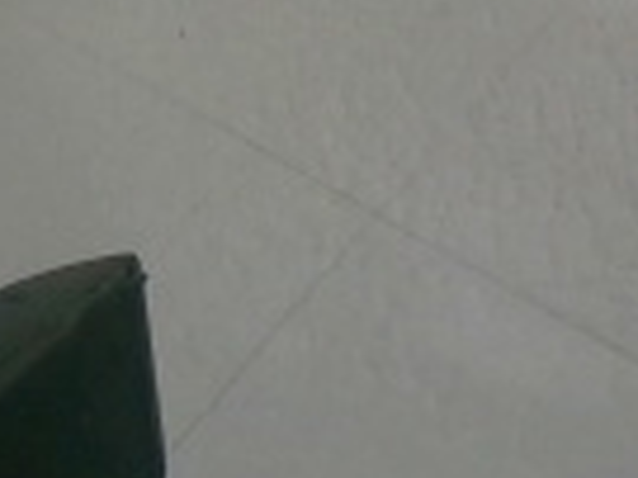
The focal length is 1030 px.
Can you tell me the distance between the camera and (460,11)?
200mm

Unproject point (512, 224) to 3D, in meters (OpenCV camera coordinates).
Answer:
(0.033, -0.002, 0.170)

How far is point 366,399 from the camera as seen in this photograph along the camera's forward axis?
162 millimetres

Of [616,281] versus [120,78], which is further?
[120,78]

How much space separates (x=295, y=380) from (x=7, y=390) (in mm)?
95

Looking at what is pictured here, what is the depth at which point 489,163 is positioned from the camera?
178mm

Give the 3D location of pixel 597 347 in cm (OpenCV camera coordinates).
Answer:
(4.3, 1.7, 15.3)

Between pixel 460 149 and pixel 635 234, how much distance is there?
0.037 m

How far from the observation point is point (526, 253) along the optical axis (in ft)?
0.544

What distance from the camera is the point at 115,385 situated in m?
0.090

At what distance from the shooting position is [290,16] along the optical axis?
0.214 m

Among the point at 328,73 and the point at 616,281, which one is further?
the point at 328,73

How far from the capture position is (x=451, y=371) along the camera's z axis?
0.159 metres

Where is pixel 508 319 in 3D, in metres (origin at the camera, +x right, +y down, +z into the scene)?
(0.030, 0.013, 0.161)

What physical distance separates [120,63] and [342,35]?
47mm

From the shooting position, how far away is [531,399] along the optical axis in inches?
5.98

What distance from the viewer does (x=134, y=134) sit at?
209 millimetres
